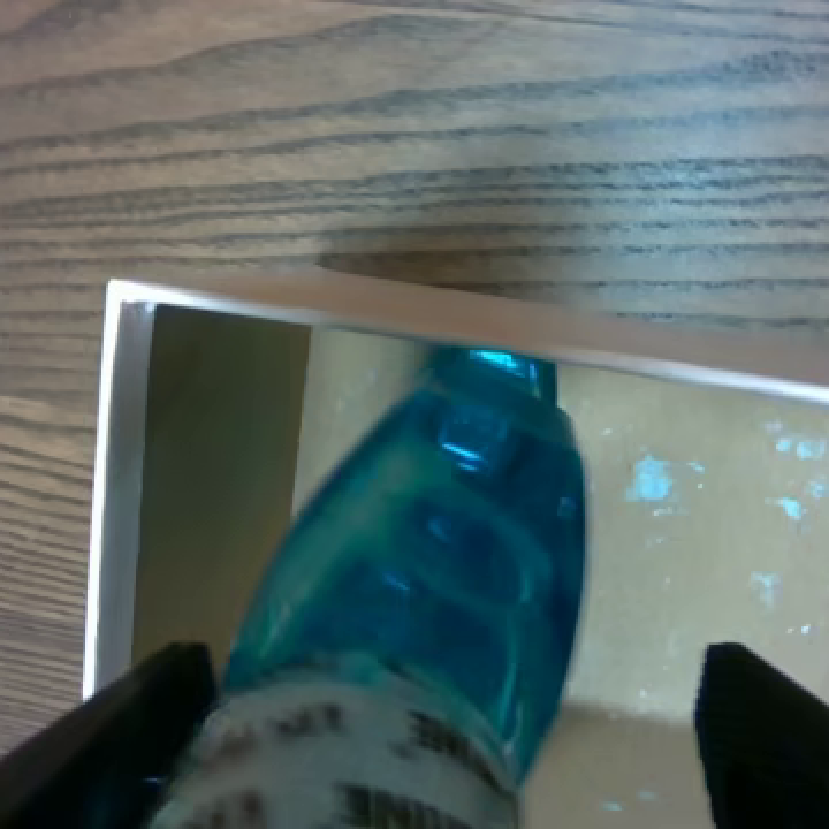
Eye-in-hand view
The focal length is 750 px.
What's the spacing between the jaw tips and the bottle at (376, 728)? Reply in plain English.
The gap from the gripper tips to the bottle at (376, 728) is around 2.7 centimeters.

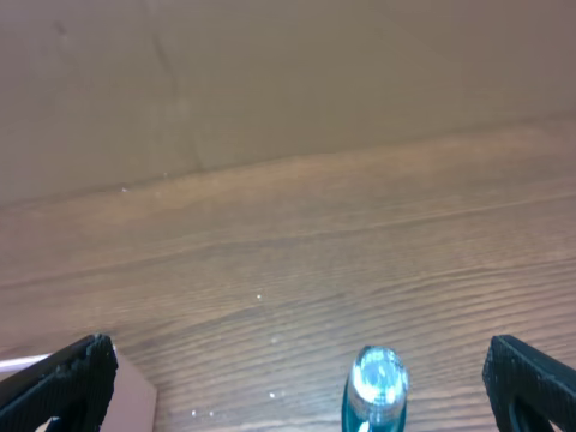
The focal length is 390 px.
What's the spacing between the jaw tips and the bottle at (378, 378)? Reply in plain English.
The gap from the gripper tips to the bottle at (378, 378) is around 13.0 centimeters.

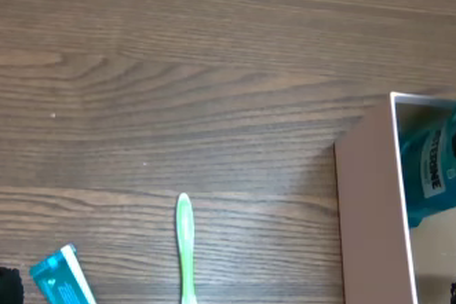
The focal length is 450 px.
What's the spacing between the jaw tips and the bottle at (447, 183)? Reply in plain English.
The gap from the gripper tips to the bottle at (447, 183) is around 25.0 centimeters.

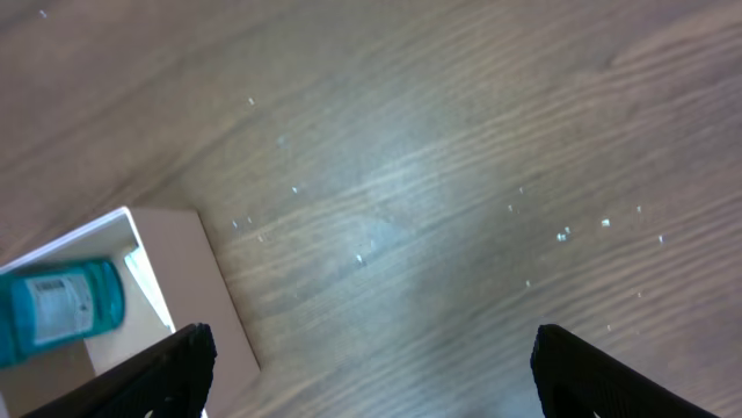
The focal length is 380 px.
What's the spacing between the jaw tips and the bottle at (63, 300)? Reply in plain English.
The gap from the gripper tips to the bottle at (63, 300) is around 38.5 centimeters.

